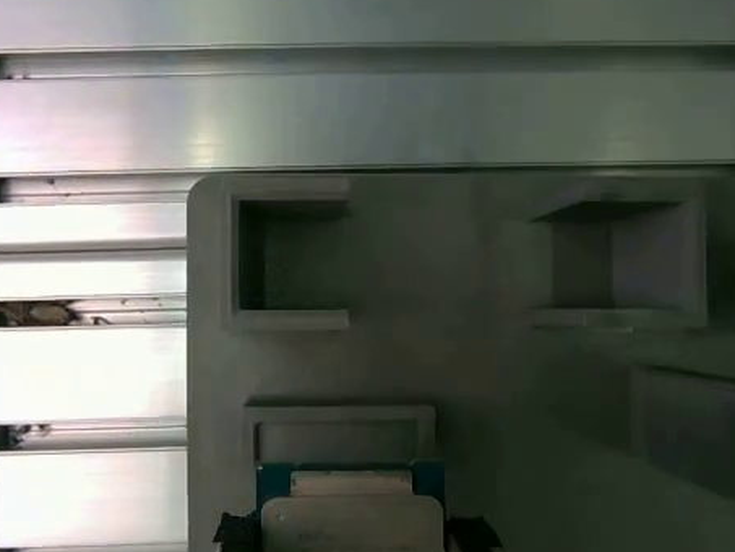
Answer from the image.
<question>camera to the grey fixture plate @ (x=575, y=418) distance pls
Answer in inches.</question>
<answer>8.2 in</answer>
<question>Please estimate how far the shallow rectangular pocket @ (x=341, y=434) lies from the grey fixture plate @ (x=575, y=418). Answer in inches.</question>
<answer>3.0 in</answer>
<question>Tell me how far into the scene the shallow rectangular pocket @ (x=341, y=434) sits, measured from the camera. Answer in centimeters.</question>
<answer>18.8 cm</answer>
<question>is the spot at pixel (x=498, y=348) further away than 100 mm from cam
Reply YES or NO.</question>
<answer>YES</answer>
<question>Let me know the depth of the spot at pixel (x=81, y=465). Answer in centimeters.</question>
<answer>19.7 cm</answer>
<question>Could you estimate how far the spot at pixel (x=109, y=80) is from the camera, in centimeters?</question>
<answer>20.1 cm</answer>
